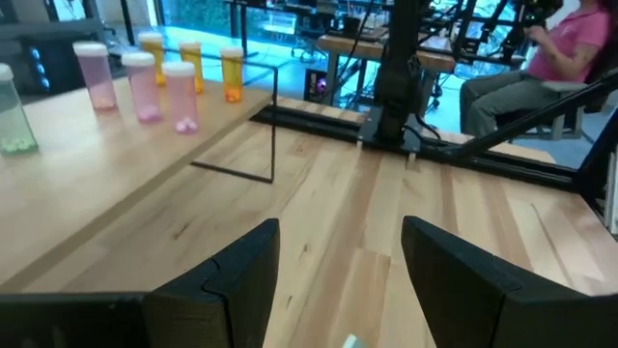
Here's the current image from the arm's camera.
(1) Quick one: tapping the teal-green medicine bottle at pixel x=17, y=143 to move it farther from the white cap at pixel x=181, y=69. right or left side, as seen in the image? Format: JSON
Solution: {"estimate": "right"}
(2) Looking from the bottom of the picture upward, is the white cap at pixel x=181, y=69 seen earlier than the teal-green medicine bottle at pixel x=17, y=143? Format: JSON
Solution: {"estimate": "no"}
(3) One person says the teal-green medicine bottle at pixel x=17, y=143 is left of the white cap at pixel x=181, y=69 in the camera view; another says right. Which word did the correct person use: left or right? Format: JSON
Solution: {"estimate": "left"}
